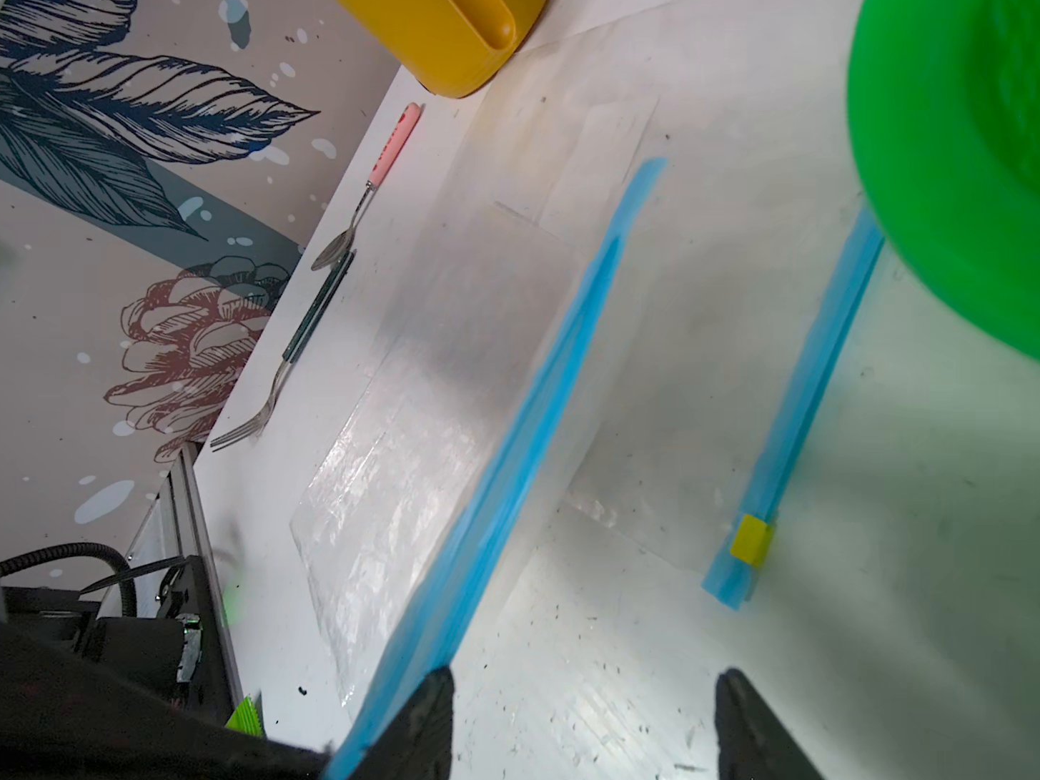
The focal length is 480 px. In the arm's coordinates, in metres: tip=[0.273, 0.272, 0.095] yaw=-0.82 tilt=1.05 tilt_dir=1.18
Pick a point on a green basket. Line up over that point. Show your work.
Green basket: at (975, 74)
Where the gripper would land: (736, 686)
Error right in the picture ≈ 0.087 m
Error up in the picture ≈ 0.092 m
Picture right, in the arm's axes = (cos(yaw), sin(yaw)) = (cos(-0.82), sin(-0.82)) = (0.682, -0.731)
Picture up, in the arm's axes = (-sin(yaw), cos(yaw)) = (0.731, 0.682)
Move = error right · picture right + error up · picture up = 0.087 · (0.682, -0.731) + 0.092 · (0.731, 0.682) = (0.127, -0.001) m
New position = tip + move = (0.273, 0.272) + (0.127, -0.001) = (0.400, 0.271) m
Distance to move = √(0.127² + (-0.001)²) = 0.127 m
Lined up to begin with (within 0.02 m)? 0.127 ≥ 0.02, so no
